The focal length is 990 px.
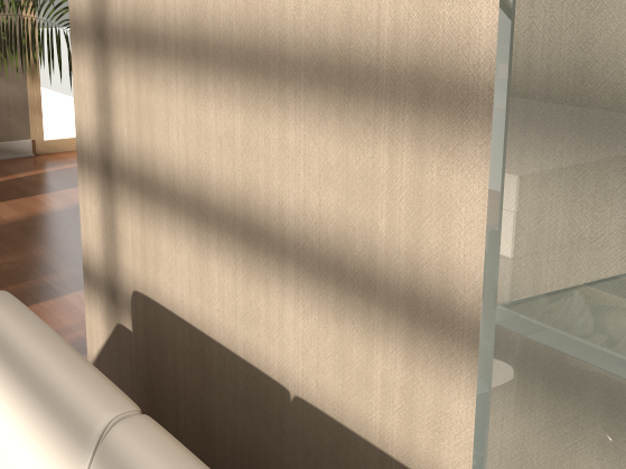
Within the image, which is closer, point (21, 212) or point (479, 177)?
point (479, 177)

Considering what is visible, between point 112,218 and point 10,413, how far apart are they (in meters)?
0.79

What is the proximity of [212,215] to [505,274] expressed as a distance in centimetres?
162

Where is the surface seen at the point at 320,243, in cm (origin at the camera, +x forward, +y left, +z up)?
(174, -1, -2)

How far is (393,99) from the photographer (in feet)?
4.97

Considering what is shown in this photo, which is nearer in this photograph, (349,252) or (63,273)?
(349,252)

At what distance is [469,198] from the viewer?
1.41m

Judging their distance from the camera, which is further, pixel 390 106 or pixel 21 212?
pixel 21 212

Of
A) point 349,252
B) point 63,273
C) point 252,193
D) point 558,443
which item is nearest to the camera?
point 558,443

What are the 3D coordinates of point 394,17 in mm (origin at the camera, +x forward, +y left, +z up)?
(1483, -122, 324)

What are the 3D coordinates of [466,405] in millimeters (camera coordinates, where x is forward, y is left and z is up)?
(1479, -227, -253)

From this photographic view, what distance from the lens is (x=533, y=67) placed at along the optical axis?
1.49ft

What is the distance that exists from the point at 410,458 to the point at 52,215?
14.3 feet

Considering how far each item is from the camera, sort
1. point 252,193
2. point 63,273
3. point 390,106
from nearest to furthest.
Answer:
point 390,106 → point 252,193 → point 63,273

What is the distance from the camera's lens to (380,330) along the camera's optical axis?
163 cm

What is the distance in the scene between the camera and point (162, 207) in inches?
89.1

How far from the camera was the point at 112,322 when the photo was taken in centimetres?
263

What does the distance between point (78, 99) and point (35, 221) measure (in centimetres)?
306

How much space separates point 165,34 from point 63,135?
5.50 metres

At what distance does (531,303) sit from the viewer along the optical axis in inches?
18.8

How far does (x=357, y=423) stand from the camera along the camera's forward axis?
173 cm

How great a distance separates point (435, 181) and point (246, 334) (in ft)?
2.27

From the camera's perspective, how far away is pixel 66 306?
4185mm
